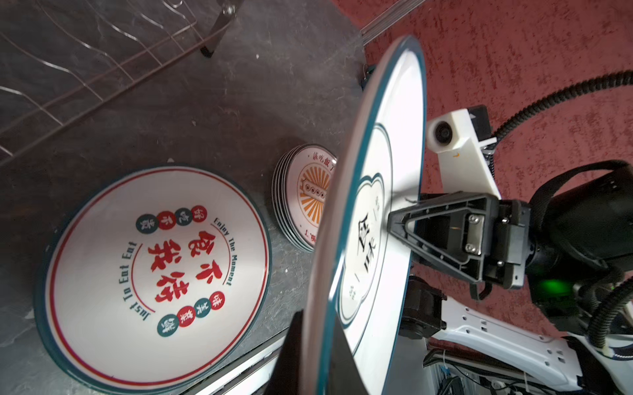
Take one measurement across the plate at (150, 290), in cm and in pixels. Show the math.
Physical span ≈ 18.6 cm
Edges: (72, 219), (237, 343)
Apparent span = √((237 - 72)² + (343 - 219)²) = 206 px
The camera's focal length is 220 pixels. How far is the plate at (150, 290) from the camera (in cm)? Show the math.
Depth = focal length · physical span / apparent span = 220 · 18.6 / 206 = 19.9 cm
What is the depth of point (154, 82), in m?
0.264
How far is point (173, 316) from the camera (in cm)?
21.9
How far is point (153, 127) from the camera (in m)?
0.255
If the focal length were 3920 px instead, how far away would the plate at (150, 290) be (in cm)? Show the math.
Depth = focal length · physical span / apparent span = 3920 · 18.6 / 206 = 353.9 cm
